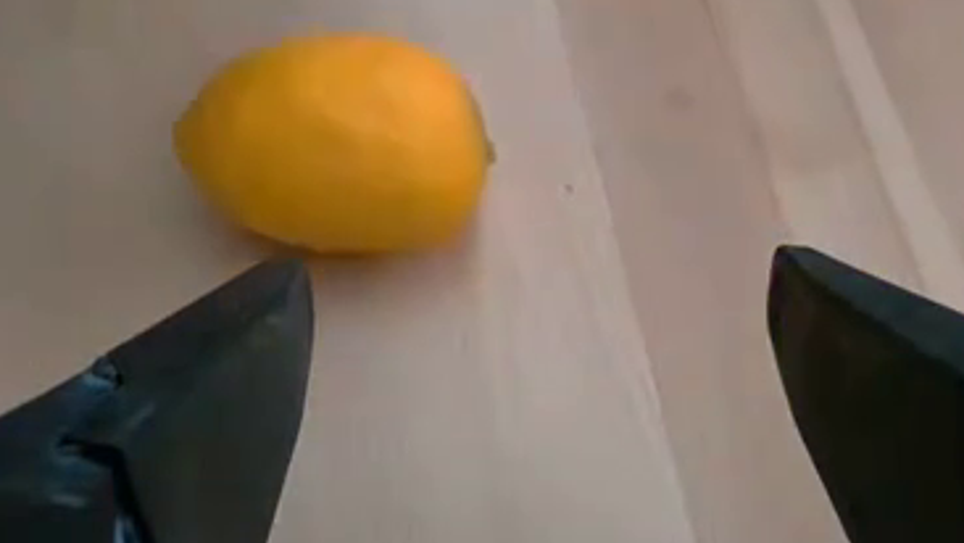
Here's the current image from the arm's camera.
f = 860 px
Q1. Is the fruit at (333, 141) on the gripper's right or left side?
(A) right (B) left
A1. B

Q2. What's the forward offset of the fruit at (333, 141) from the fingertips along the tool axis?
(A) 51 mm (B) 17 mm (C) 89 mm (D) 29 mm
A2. C

